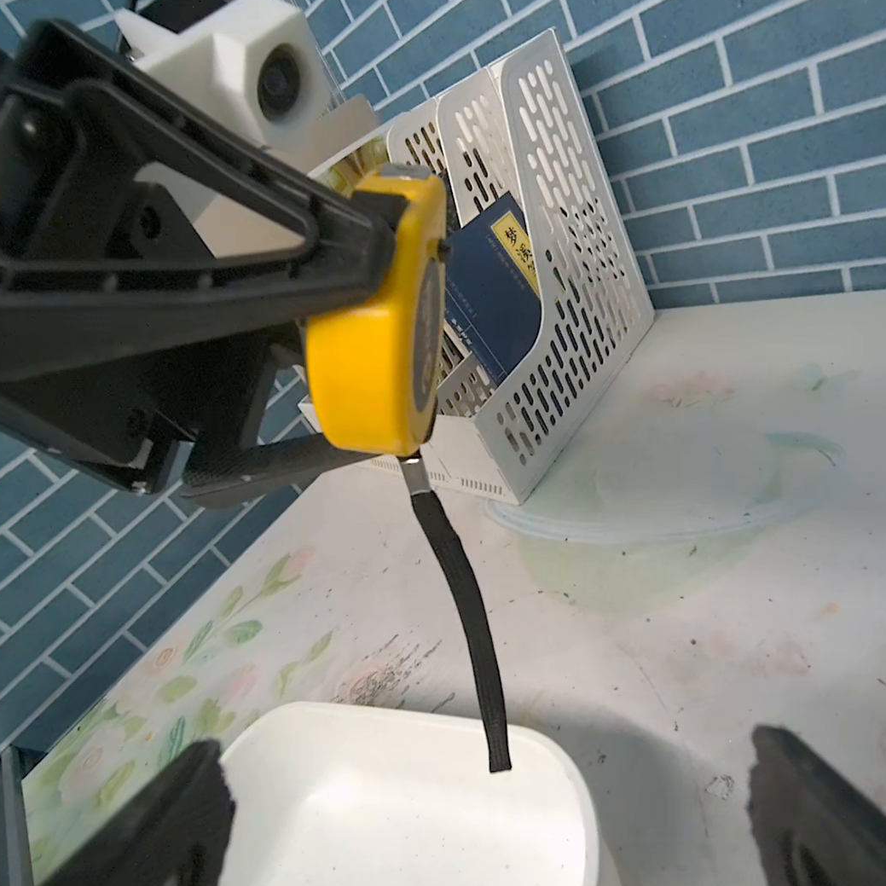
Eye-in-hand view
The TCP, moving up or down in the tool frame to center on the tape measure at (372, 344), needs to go two inches up.
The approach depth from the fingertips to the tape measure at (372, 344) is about two inches.
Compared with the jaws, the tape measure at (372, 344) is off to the left.
